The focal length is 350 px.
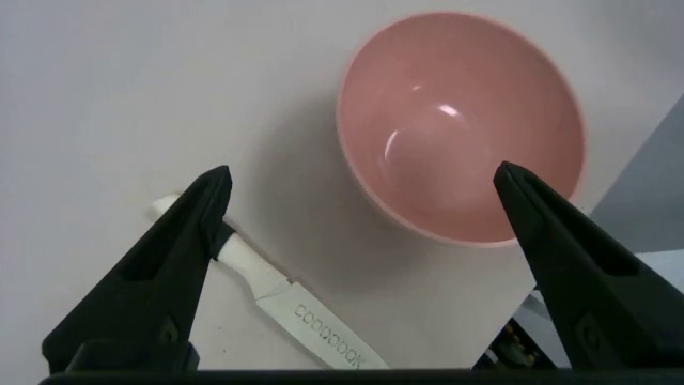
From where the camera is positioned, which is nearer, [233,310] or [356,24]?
[233,310]

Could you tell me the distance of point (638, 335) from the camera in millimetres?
68

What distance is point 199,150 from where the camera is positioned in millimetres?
272

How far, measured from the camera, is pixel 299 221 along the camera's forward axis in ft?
0.86

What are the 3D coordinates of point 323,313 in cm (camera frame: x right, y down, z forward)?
(-1.2, 8.1, 24.0)

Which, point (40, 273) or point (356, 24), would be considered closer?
point (40, 273)

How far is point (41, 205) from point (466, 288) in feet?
1.04

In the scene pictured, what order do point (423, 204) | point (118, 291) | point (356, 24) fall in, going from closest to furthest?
point (118, 291) → point (423, 204) → point (356, 24)

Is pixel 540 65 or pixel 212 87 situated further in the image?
pixel 212 87

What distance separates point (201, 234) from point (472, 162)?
0.715 feet

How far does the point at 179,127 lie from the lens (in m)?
0.28

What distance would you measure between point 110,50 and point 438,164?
28.7 cm

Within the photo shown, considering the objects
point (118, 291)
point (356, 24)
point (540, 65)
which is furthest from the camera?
point (356, 24)

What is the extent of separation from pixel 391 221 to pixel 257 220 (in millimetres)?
100

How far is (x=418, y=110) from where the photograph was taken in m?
0.27

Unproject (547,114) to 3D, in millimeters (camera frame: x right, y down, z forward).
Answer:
(131, -51, 221)

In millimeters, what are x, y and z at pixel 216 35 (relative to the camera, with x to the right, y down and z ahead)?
(-108, -139, 303)

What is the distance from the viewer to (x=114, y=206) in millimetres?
256

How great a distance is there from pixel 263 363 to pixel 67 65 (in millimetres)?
284

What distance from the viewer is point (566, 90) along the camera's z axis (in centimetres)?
21.0

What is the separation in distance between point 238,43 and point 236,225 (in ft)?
0.53

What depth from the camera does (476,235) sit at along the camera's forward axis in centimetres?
21.0

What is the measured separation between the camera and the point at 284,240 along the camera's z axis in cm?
25.7
